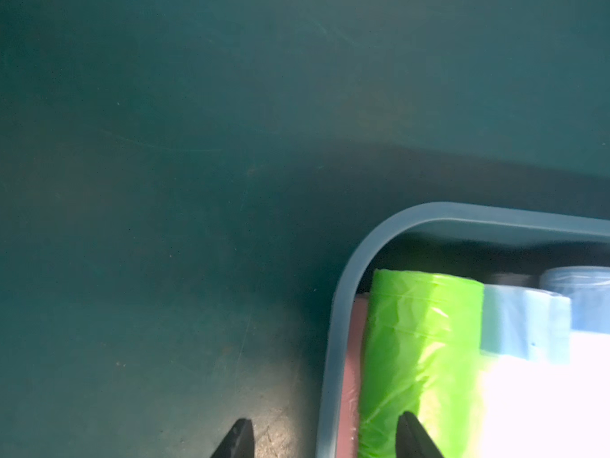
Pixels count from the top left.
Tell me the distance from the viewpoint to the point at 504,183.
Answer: Along the camera's viewing axis, the point at 504,183 is 21.7 cm out.
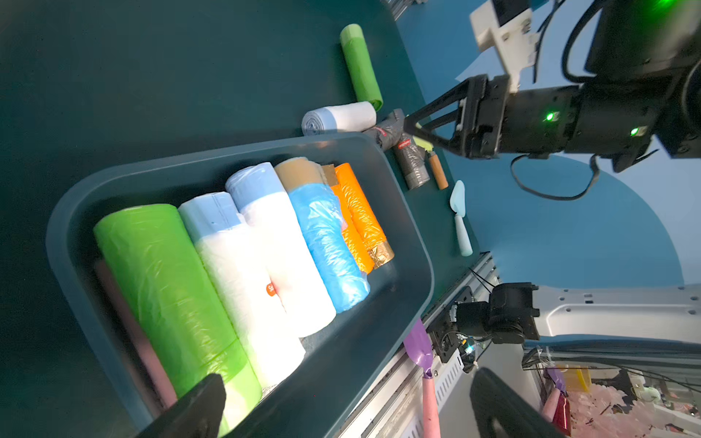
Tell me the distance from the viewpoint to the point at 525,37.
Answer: Along the camera's viewing axis, the point at 525,37 is 23.7 cm out.
